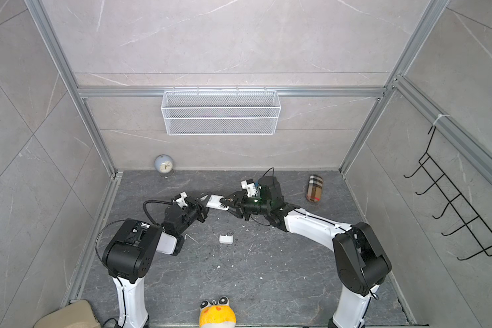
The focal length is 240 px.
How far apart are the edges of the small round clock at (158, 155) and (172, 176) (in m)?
0.12
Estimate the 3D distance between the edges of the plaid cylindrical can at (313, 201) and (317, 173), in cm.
15.3
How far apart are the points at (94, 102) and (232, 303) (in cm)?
93.7
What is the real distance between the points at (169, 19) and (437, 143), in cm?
92.2
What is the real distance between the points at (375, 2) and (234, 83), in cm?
48.8
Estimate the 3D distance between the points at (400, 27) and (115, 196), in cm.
126.1
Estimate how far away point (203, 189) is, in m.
1.15
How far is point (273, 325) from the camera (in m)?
0.79
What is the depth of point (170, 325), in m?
0.80
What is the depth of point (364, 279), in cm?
49.0
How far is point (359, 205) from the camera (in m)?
1.15
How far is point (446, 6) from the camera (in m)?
0.72
